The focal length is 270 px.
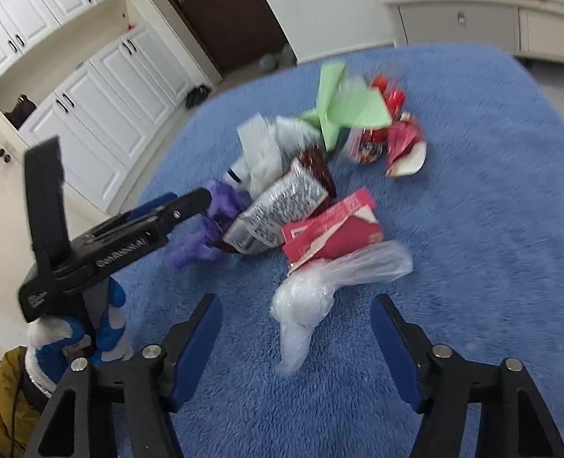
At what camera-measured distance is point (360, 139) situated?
0.21 m

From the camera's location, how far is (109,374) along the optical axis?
0.06m

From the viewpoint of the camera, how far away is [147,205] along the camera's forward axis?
234 mm

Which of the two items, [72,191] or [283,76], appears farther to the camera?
[72,191]

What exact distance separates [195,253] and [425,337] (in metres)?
0.18

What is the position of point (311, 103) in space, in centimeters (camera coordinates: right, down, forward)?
(3.5, -15.8, 30.8)

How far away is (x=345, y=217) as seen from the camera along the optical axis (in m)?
0.16

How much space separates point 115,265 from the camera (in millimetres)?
130

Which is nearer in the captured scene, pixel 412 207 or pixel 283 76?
pixel 412 207

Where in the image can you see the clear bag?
(323, 292)

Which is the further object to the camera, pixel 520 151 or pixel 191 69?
pixel 191 69

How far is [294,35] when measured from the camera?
127.3 cm

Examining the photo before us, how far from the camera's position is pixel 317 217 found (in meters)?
0.17

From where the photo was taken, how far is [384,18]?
1006mm

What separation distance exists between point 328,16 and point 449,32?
2.173ft

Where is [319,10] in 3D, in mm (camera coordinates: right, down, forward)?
(183, -1189, 1080)

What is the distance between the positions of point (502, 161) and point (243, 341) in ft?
0.79

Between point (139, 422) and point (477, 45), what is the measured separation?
48.8 centimetres
